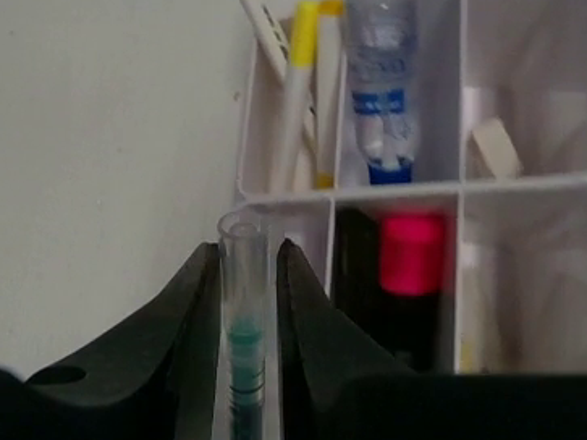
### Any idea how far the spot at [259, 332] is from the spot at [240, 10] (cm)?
Roughly 29.2 cm in a straight line.

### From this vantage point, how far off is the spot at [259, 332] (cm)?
About 16.0 cm.

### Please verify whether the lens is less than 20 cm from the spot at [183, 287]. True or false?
True

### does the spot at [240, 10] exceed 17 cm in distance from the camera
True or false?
True

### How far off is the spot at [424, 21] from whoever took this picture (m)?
Estimated at 0.282 m.

